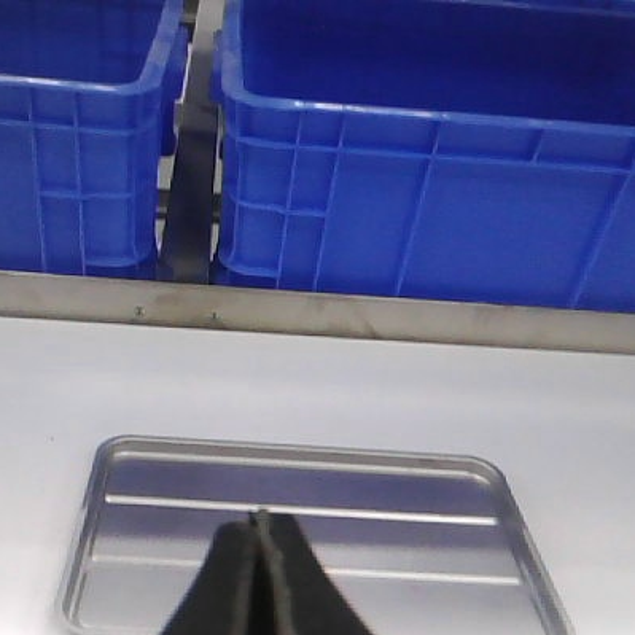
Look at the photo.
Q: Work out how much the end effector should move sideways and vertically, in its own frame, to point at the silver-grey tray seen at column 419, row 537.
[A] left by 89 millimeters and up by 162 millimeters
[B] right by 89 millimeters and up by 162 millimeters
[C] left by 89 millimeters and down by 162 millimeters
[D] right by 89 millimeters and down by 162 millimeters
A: D
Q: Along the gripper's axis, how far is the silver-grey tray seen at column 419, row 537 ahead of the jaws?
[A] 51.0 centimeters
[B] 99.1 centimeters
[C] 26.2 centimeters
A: C
